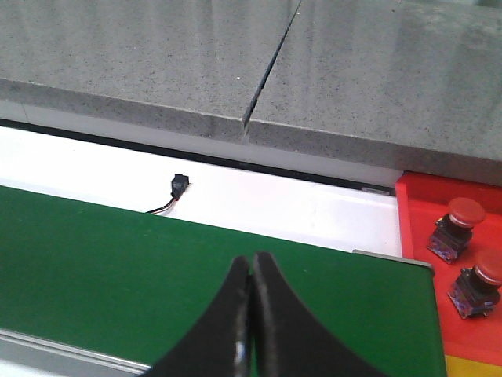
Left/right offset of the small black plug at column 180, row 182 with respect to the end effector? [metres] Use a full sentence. The side offset from the fingertips to the small black plug at column 180, row 182 works out to 0.100 metres to the left.
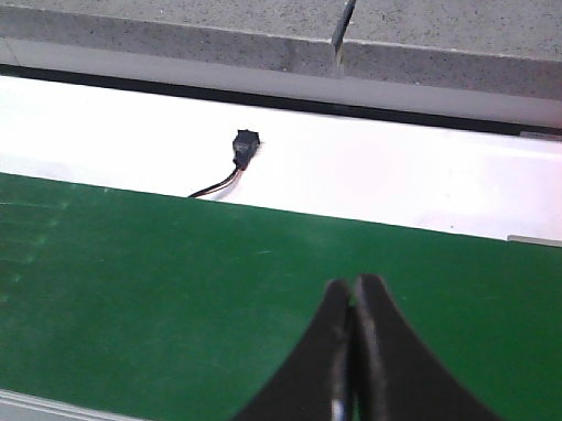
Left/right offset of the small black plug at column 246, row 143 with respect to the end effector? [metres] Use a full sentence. The side offset from the fingertips to the small black plug at column 246, row 143 works out to 0.102 metres to the left.
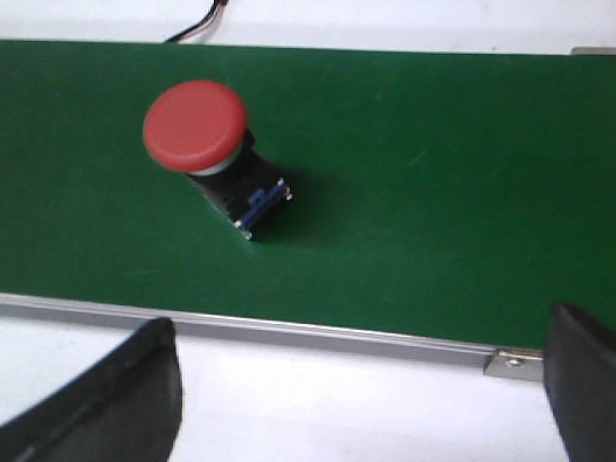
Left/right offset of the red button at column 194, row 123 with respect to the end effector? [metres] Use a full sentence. The side offset from the fingertips to the red button at column 194, row 123 works out to 0.059 metres to the left.
